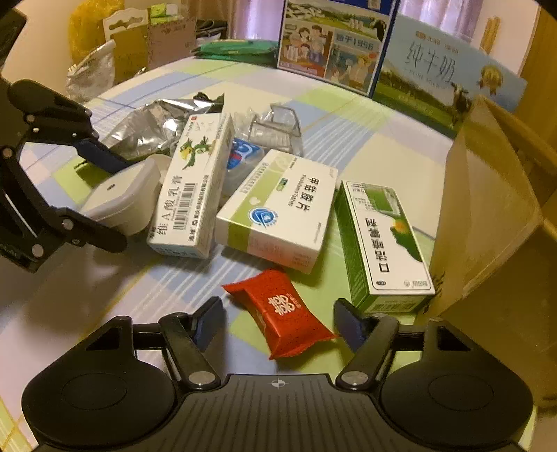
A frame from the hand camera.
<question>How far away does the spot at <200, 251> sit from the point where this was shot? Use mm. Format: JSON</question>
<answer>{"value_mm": 166}</answer>
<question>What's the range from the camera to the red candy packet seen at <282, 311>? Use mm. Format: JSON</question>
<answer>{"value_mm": 142}</answer>
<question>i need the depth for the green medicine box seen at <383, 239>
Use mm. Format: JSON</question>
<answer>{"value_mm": 178}</answer>
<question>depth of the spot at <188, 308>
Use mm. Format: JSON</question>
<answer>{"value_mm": 160}</answer>
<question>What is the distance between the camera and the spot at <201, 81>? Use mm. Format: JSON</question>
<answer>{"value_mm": 406}</answer>
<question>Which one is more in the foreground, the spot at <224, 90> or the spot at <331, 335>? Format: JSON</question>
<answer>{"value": "spot at <331, 335>"}</answer>
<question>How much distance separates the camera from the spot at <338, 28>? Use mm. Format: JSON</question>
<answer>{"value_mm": 361}</answer>
